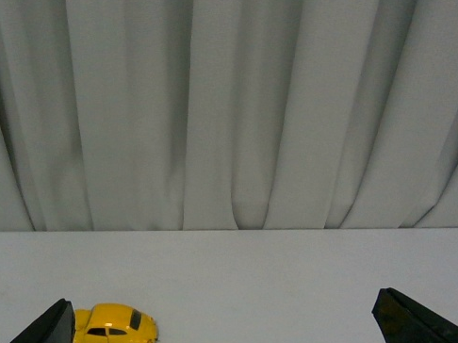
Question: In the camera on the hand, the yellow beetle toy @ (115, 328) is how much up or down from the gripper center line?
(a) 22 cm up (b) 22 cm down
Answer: b

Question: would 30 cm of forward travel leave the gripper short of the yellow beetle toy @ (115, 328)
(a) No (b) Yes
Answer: a

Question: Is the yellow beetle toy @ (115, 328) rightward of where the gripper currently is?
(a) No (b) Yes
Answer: a

